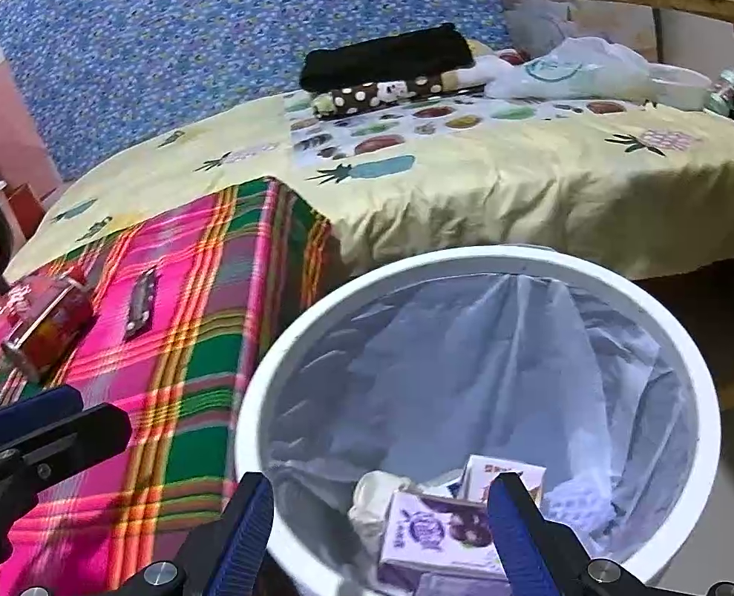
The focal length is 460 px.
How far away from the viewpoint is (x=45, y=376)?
31.7 cm

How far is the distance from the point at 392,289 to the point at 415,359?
0.173ft

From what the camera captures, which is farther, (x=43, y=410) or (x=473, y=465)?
(x=473, y=465)

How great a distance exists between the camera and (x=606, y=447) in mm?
272

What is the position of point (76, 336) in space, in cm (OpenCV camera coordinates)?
(-26.1, 2.5, 35.1)

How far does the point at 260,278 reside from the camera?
35.3 cm

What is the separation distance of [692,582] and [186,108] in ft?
5.717

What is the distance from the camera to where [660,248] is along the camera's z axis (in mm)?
587

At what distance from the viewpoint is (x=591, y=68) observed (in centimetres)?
80.9

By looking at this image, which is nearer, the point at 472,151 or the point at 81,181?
the point at 472,151

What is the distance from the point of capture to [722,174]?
53.3 cm

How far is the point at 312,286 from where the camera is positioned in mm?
462

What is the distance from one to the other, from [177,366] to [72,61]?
1511 mm

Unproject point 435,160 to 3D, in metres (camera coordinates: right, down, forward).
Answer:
(0.102, -0.213, 0.676)

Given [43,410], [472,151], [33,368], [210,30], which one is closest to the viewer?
[43,410]

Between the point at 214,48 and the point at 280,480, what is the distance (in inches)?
56.63

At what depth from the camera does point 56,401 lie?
0.555ft

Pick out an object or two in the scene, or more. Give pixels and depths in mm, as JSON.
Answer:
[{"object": "purple carton", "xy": [430, 531], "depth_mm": 200}, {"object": "white bin", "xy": [706, 412], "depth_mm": 160}]
